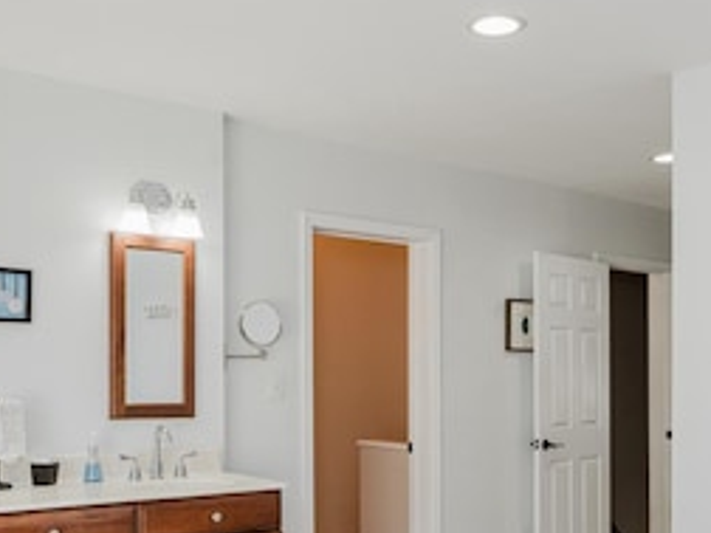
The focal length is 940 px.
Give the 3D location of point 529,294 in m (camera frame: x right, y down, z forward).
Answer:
(1.02, 0.18, 5.51)

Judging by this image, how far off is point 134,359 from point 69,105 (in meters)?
1.04

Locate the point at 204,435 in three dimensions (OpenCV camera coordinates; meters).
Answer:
(-0.66, 0.75, 4.06)

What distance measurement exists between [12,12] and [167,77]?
29.1 inches

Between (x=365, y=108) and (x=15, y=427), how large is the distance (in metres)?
1.95

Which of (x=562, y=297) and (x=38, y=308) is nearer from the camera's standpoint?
(x=38, y=308)

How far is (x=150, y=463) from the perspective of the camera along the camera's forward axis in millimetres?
3880

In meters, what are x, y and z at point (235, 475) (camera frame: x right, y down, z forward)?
(-0.53, 0.93, 4.07)

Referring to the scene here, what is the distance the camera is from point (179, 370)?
3994mm

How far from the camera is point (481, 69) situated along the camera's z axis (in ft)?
11.9

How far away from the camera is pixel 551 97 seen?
3.97 meters

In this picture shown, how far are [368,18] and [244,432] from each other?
1998mm

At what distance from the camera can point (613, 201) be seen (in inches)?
240

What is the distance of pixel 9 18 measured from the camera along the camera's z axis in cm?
319

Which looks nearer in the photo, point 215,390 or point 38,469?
point 38,469

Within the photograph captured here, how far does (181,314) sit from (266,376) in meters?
0.56

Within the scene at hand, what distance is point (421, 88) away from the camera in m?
3.88

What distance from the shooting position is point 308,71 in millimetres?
3682

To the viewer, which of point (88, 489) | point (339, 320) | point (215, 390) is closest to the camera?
point (88, 489)

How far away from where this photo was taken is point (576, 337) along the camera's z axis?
560 cm

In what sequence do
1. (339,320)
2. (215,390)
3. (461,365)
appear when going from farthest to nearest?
(339,320), (461,365), (215,390)

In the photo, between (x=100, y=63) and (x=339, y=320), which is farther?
(x=339, y=320)

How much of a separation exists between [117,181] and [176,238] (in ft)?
1.09
